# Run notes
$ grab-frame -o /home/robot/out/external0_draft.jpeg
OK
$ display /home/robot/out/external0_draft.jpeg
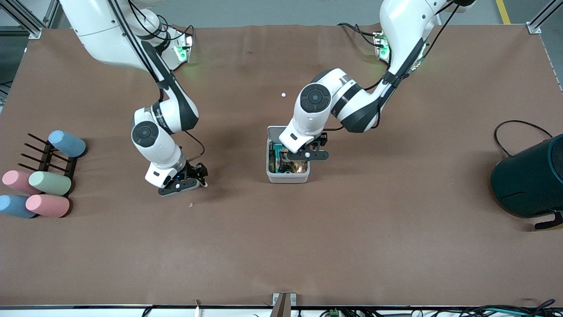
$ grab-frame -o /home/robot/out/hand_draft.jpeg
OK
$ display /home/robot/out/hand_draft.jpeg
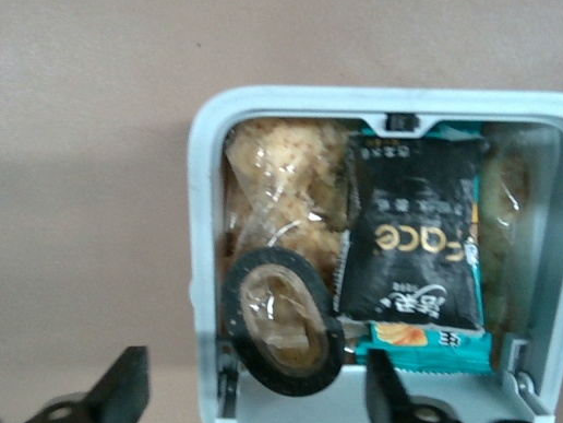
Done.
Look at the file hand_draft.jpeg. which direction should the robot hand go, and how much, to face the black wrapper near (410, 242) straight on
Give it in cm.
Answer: Right by 5.9 cm, then up by 5.4 cm
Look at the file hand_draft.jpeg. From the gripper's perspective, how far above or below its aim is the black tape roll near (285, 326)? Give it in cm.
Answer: Up by 2.0 cm
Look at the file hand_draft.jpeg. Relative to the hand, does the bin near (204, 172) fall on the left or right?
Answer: Left
